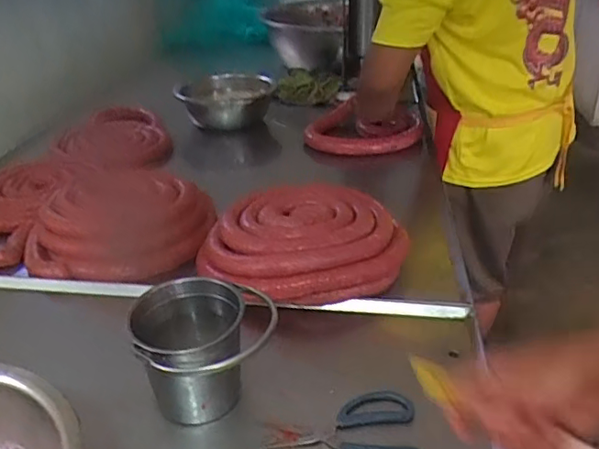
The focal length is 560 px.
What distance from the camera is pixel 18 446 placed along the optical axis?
1.985ft

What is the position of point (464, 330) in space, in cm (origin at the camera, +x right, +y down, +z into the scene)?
(25.0, 16.1, 84.4)

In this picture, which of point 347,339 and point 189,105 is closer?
point 347,339

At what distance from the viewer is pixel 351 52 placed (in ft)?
4.964

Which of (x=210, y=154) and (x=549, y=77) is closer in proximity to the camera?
(x=549, y=77)

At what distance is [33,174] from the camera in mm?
1167

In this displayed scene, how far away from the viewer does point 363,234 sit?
0.903m

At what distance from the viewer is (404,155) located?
53.58 inches

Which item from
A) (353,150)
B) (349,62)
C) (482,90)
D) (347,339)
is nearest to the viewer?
(347,339)

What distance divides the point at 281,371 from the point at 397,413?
15.3 centimetres

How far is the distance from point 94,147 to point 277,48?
0.696 m

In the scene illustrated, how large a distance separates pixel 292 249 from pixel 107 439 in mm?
357

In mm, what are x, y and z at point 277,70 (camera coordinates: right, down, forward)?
(-75, -528, 1903)

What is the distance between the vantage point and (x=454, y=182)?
1343 millimetres

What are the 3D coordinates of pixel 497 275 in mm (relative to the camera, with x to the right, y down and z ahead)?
(535, 137, 1503)

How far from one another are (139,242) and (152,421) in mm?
336

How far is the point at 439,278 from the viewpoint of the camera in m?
1.467

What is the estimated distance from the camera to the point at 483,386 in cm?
45.3

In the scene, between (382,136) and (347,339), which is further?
(382,136)

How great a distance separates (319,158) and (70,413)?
0.961 meters

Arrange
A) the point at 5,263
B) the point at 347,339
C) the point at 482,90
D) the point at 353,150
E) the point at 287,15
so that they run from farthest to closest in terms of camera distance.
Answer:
the point at 287,15 > the point at 353,150 > the point at 482,90 > the point at 5,263 > the point at 347,339

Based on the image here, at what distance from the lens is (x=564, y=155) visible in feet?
4.539

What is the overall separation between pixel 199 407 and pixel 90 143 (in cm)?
89.2
